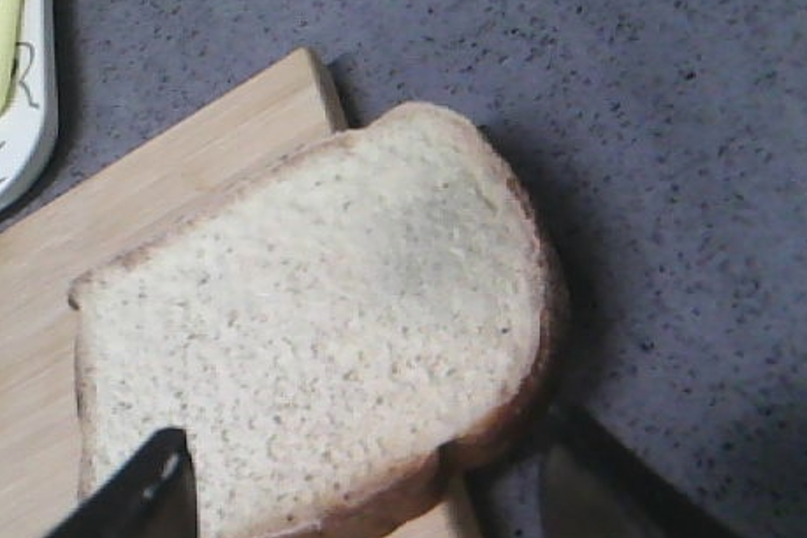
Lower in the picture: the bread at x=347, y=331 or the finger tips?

the finger tips

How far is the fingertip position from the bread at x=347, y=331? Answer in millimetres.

98 mm

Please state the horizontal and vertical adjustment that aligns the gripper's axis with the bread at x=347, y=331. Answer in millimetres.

left by 7 mm; down by 24 mm

